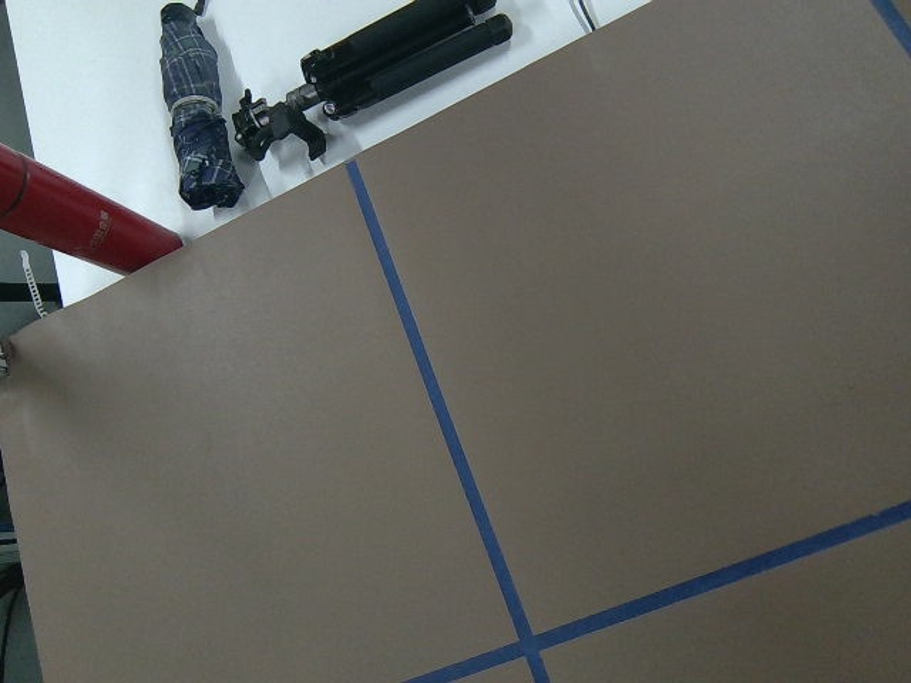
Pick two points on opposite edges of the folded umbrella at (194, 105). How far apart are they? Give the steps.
True span ≈ 5.4 cm
Edge pixels: (168, 110), (220, 102)
Span in the image = √((220 − 168)² + (110 − 102)²) = 53 px
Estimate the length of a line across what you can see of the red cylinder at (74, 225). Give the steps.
True span ≈ 6.2 cm
Edge pixels: (61, 253), (93, 191)
Span in the image = √((93 − 61)² + (253 − 191)²) = 70 px
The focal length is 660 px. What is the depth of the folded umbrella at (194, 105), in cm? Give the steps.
Distance = focal length × true span / span in the image = 660 × 5.4 / 53 = 67.2 cm
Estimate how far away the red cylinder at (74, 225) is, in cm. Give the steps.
Distance = focal length × true span / span in the image = 660 × 6.2 / 70 = 58.5 cm
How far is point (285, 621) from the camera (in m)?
0.501
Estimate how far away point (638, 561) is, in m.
0.441
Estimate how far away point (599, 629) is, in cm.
43.9
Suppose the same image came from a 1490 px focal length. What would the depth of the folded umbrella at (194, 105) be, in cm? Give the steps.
Distance = focal length × true span / span in the image = 1490 × 5.4 / 53 = 151.8 cm
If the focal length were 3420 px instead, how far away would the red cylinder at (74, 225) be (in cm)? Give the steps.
Distance = focal length × true span / span in the image = 3420 × 6.2 / 70 = 302.9 cm
